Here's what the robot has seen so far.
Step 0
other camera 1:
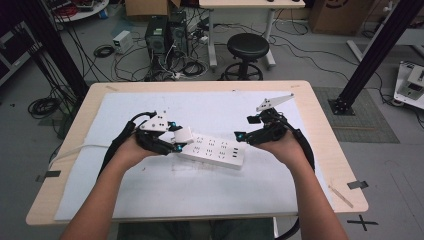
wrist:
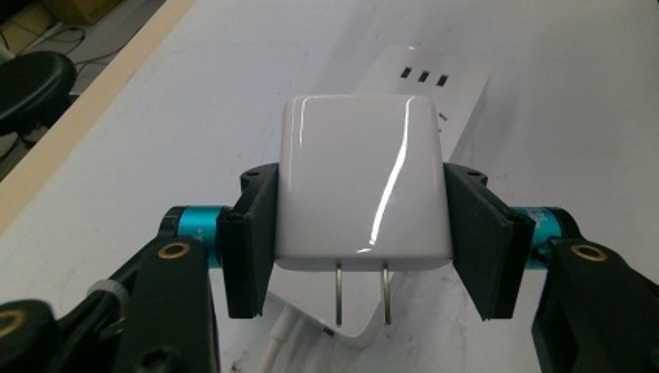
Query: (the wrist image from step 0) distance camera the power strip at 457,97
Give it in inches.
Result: 9.2 inches
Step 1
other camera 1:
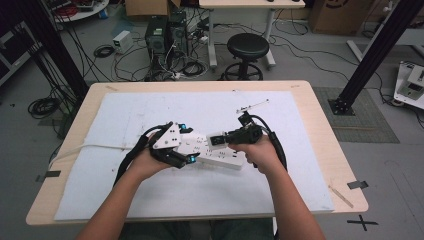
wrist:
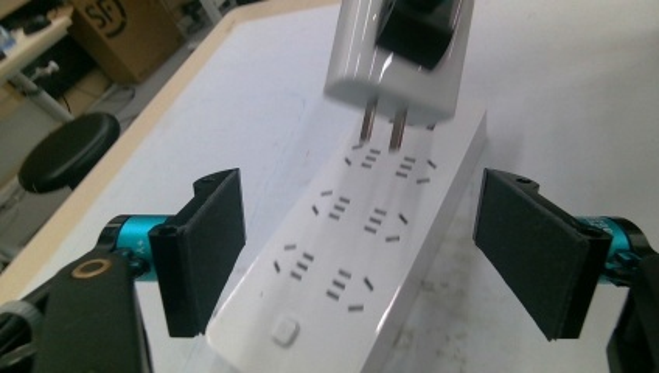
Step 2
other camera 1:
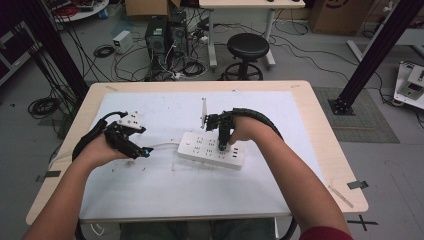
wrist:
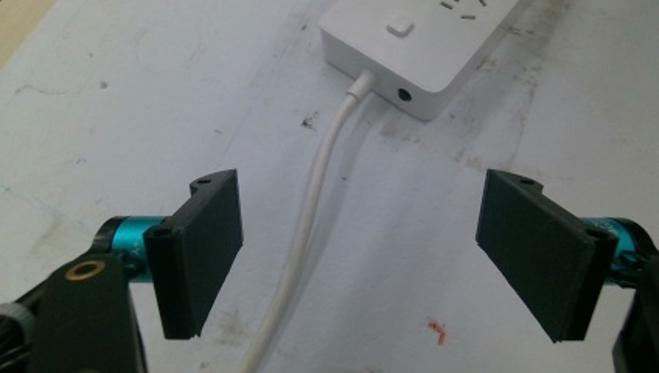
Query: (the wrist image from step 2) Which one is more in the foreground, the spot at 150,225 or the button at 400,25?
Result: The spot at 150,225
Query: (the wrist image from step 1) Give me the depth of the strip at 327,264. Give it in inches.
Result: 7.3 inches
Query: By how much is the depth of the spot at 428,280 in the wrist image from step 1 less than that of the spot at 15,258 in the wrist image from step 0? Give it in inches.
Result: 2.8 inches
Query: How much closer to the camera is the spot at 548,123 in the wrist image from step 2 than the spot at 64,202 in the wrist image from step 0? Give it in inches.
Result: 3.8 inches
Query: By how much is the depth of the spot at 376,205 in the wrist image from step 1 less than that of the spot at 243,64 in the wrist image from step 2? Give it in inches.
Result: 1.2 inches
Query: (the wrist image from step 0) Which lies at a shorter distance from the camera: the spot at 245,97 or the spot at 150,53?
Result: The spot at 245,97
